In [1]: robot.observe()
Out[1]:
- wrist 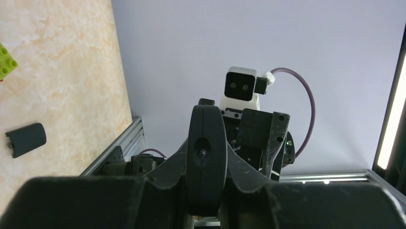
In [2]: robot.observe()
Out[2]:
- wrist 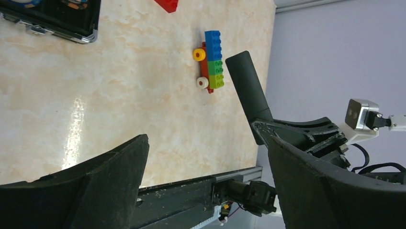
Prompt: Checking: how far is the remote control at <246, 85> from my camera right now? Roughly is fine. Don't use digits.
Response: thirty-two centimetres

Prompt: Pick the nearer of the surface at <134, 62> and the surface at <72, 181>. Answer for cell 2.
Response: the surface at <72, 181>

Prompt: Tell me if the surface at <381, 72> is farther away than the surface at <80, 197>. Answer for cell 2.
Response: yes

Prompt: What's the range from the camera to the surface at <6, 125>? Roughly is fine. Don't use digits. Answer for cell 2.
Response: twenty-two centimetres

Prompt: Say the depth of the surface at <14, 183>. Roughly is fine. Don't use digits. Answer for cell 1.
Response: thirty centimetres

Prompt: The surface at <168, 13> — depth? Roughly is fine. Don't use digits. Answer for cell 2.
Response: forty centimetres

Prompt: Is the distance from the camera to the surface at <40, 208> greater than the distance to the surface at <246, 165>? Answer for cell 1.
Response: no

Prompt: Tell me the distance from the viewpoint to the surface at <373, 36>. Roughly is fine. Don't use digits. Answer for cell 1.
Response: sixty-nine centimetres

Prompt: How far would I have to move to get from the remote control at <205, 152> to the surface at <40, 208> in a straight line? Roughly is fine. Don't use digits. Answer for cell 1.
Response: five centimetres

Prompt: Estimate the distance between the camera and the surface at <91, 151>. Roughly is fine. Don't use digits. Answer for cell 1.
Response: forty-eight centimetres

